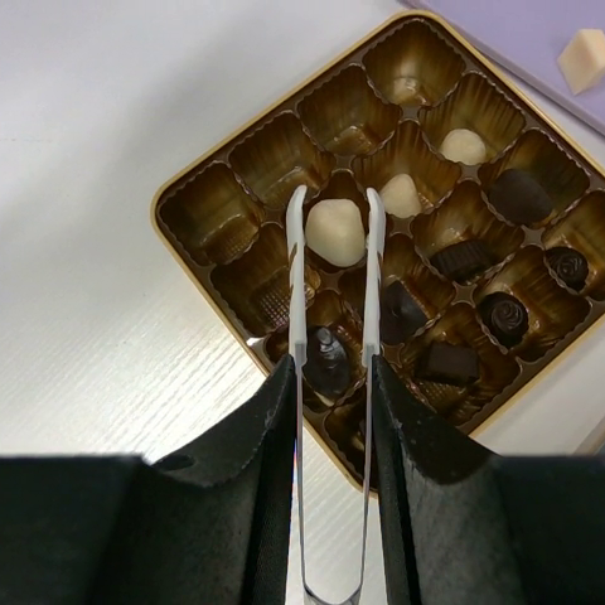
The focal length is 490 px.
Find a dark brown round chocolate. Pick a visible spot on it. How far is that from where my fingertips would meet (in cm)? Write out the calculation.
Where the fingertips would meet: at (335, 372), depth: about 14.9 cm
Dark brown round chocolate: at (504, 315), depth: about 23.6 cm
Forward = object depth - fingertip depth = 23.6 - 14.9 = 8.7 cm
Right of the fingertips: about 8.0 cm
Down from the fingertips: about -1.5 cm
Total distance = sqrt(forward^2 + right^2 + down^2) = sqrt(8.7^2 + 8.0^2 + (-1.5)^2) = 11.9 cm
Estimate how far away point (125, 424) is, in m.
0.27
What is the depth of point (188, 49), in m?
0.32
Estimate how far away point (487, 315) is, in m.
0.24
